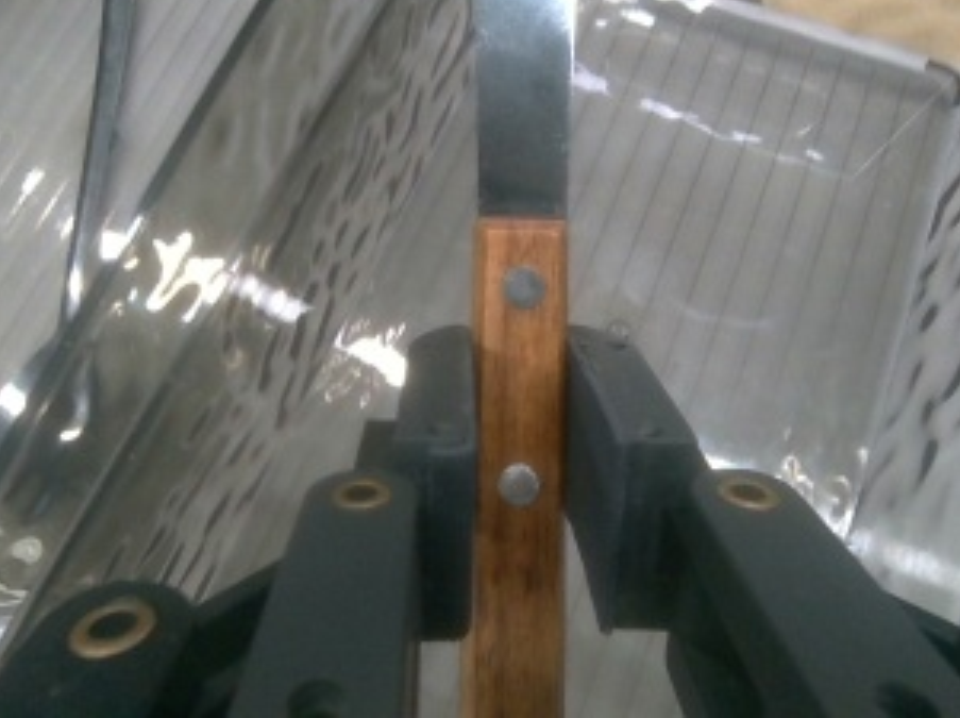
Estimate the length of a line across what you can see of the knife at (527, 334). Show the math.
Physical span ≈ 1.1 cm
Endpoints: (474, 334), (566, 335)
Span in the image = √((566 - 474)² + (335 - 334)²) = 92 px
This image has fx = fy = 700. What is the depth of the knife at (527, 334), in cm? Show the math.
Distance from the camera = focal length × physical span / span in the image = 700 × 1.1 / 92 = 8.4 cm
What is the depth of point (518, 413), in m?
0.085
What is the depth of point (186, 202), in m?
0.146
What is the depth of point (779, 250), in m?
0.209
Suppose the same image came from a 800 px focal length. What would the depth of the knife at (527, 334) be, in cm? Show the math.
Distance from the camera = focal length × physical span / span in the image = 800 × 1.1 / 92 = 9.6 cm
